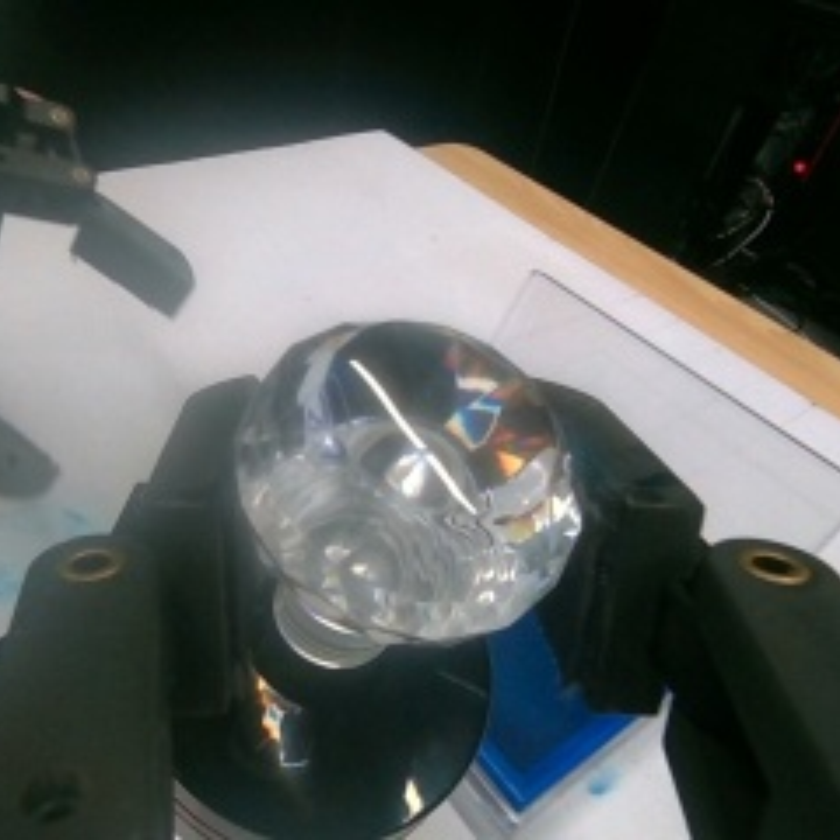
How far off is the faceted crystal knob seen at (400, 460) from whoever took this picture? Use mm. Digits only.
82
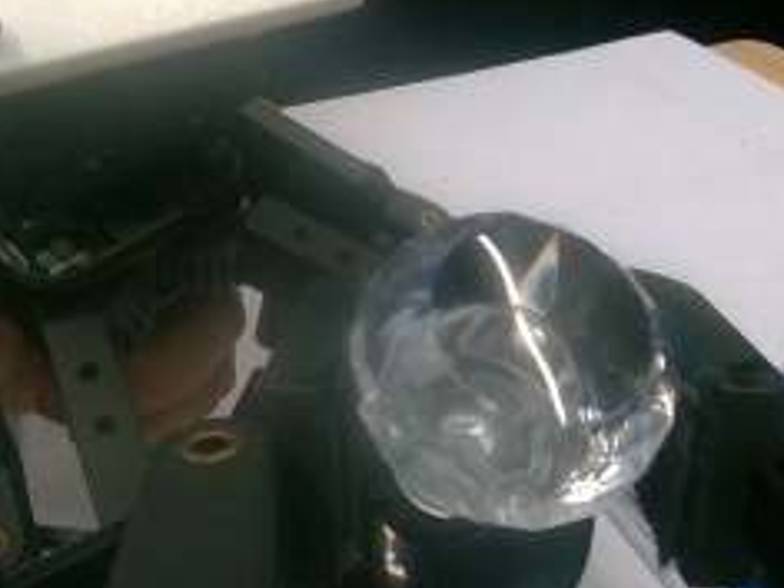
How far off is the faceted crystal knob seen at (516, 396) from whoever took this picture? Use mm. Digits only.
78
